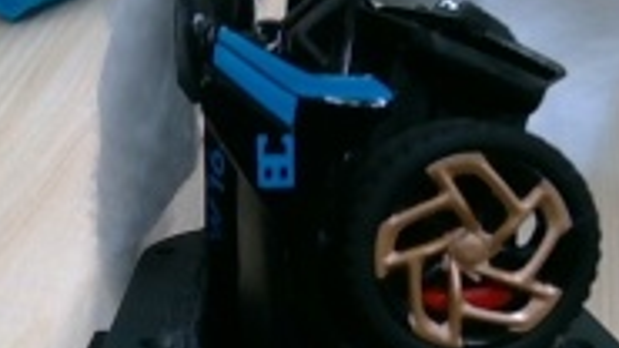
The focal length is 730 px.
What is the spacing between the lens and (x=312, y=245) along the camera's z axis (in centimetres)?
7.2

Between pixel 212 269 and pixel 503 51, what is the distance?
43mm

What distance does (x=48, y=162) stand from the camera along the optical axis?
23.6 centimetres

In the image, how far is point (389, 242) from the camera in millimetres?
68

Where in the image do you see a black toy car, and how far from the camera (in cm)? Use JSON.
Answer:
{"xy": [363, 279], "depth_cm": 6.7}

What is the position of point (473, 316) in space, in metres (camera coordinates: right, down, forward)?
(0.016, 0.014, 0.070)

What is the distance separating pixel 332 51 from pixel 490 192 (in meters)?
0.022

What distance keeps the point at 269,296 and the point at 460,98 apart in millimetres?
28

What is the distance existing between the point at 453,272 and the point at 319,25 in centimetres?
3.0

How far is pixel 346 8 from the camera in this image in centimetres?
7.8

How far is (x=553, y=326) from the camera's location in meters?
0.070

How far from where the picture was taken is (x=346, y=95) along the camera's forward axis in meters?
0.071

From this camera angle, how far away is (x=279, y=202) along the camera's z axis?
0.074m

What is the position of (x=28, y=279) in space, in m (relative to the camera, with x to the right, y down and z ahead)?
(-0.083, 0.031, 0.207)

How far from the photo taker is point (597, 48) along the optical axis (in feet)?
0.483
